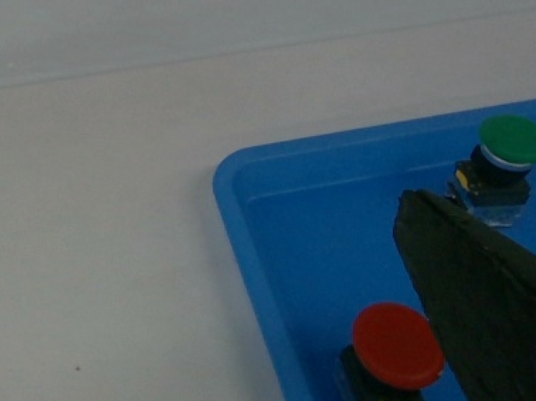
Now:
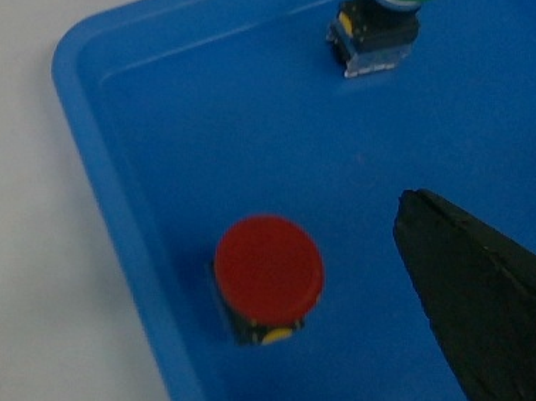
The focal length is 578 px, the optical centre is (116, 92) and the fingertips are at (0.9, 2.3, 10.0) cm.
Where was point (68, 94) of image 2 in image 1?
[226, 206]
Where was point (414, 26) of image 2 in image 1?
[525, 188]
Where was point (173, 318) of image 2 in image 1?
[310, 388]
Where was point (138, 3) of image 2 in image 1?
[282, 143]
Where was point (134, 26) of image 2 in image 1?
[280, 160]
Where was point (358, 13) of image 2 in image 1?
[473, 172]
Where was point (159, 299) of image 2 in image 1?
[298, 377]
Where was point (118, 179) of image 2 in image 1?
[267, 273]
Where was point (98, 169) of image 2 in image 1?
[251, 263]
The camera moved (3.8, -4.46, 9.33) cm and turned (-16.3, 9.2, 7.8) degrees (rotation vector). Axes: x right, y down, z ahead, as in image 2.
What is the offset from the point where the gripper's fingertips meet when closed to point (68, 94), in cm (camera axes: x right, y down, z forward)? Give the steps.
Match in image 1: (226, 206)
Lens distortion: small
Corrected for the turn = (226, 206) rotated by (16.3, -9.2, -7.8) degrees = (134, 30)
Shift in x = 134 - 68 = 66 px
Pixels from centre = 134 - 116 = 18 px
Depth = (focal length × move right - pixels from centre × move ahead) / shift = (578 × 3.8 - 18 × 9.33) / 66 = (2196.4 - 167.94) / 66 = 2028.46 / 66 = 30.7 cm
Right of the camera = (x - centre x) × depth / focal length = (68 - 116) × 30.7 / 578 = -2.5 cm
Down from the camera = (y - centre y) × depth / focal length = (94 - 92) × 30.7 / 578 = 0.1 cm
From the fingertips = (right, down, depth) - fingertips = (-2.5, 0.1, 30.7) - (0.9, 2.3, 10.0) = (-3.4, -2.2, 20.7) cm
Is that point where the fingertips would close? no
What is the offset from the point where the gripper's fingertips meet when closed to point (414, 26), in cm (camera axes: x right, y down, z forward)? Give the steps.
Match in image 1: (525, 188)
Lens distortion: small
Corrected for the turn = (525, 188) rotated by (16.3, -9.2, -7.8) degrees = (398, -24)
Shift in y = -24 - 26 = -50 px
Pixels from centre = -24 - 92 = -116 px
Depth = (focal length × move down - pixels from centre × move ahead) / shift = (578 × (-4.46) - (-116) × 9.33) / (-50) = (-2577.88 - (-1082.28)) / (-50) = -1495.6 / (-50) = 29.9 cm
Right of the camera ≈ 15.5 cm
Down from the camera ≈ -3.5 cm
From the fingertips = (right, down, depth) - fingertips = (15.5, -3.5, 29.9) - (0.9, 2.3, 10.0) = (14.6, -5.8, 19.9) cm
Is that point where the fingertips would close? no
